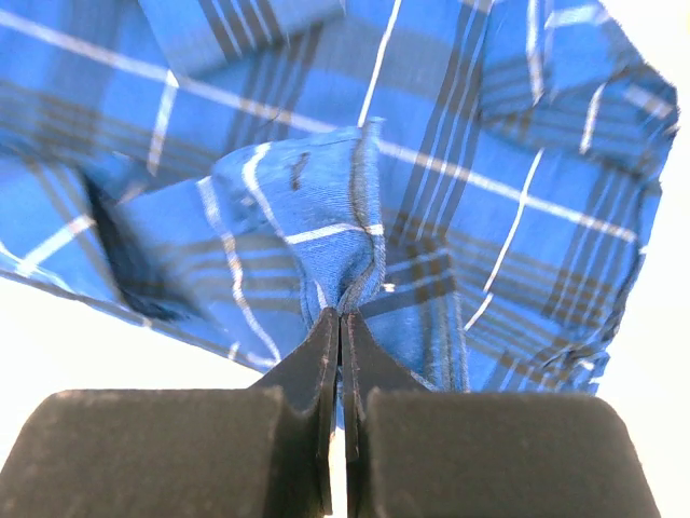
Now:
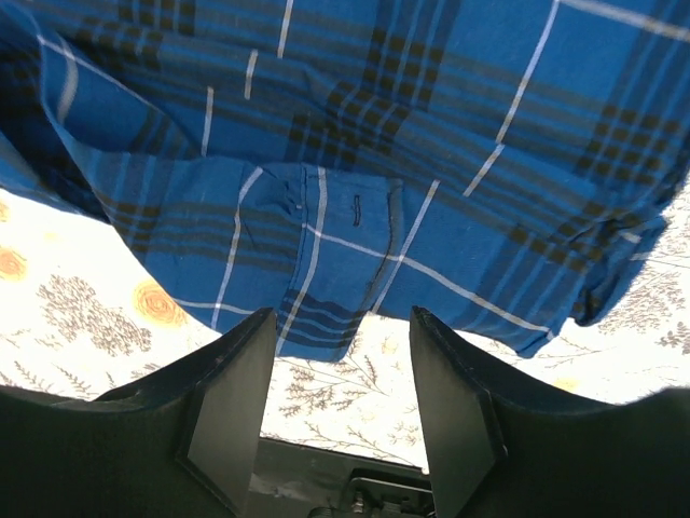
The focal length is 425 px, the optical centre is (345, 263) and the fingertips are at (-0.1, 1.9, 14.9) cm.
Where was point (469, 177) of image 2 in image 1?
[469, 316]
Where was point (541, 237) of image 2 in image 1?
[523, 362]
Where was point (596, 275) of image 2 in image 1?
[567, 391]
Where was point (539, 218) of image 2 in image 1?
[521, 348]
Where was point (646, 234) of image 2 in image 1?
[597, 363]
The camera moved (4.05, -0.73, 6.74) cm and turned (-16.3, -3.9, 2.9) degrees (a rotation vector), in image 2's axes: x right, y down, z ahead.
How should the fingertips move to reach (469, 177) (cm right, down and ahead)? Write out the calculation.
Match in image 1: (469, 316)
Lens distortion: small
With the camera's turn undone = (469, 316) rotated by (16.3, 3.9, -2.9) degrees = (502, 187)
Shift in x = 502 - 469 = 33 px
Pixels from centre = 502 - 345 = 157 px
Depth = (focal length * move right - pixels from centre * move ahead) / shift = (425 * 4.05 - 157 * 6.74) / 33 = (1721.25 - 1058.18) / 33 = 663.07 / 33 = 20.1 cm
Right of the camera = (x - centre x) * depth / focal length = (469 - 345) * 20.1 / 425 = 5.9 cm
Down from the camera = (y - centre y) * depth / focal length = (177 - 263) * 20.1 / 425 = -4.1 cm
From the fingertips = (right, down, depth) - fingertips = (5.9, -4.1, 20.1) - (-0.1, 1.9, 14.9) = (6.0, -6.0, 5.2) cm
Is that point where the fingertips would close? no
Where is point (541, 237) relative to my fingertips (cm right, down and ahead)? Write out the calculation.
Match in image 1: (523, 362)
Lens distortion: small
With the camera's turn undone = (523, 362) rotated by (16.3, 3.9, -2.9) degrees = (556, 231)
Shift in x = 556 - 541 = 15 px
Pixels from centre = 556 - 345 = 211 px
Depth = (focal length * move right - pixels from centre * move ahead) / shift = (425 * 4.05 - 211 * 6.74) / 15 = (1721.25 - 1422.14) / 15 = 299.11 / 15 = 19.9 cm
Right of the camera = (x - centre x) * depth / focal length = (541 - 345) * 19.9 / 425 = 9.2 cm
Down from the camera = (y - centre y) * depth / focal length = (237 - 263) * 19.9 / 425 = -1.2 cm
From the fingertips = (right, down, depth) - fingertips = (9.2, -1.2, 19.9) - (-0.1, 1.9, 14.9) = (9.3, -3.1, 5.0) cm
Is that point where the fingertips would close? no
